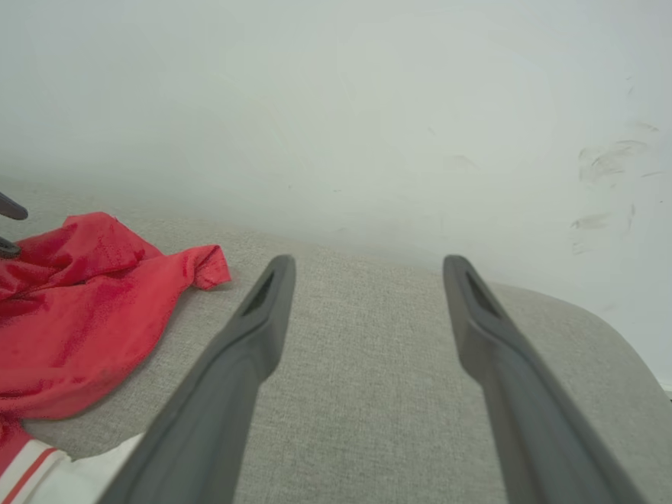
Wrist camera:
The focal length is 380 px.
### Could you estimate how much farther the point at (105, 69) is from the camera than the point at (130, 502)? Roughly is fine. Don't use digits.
forty-five centimetres

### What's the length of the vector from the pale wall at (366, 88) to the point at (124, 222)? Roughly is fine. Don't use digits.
thirty-one centimetres

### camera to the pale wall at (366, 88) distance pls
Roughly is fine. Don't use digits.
forty-six centimetres

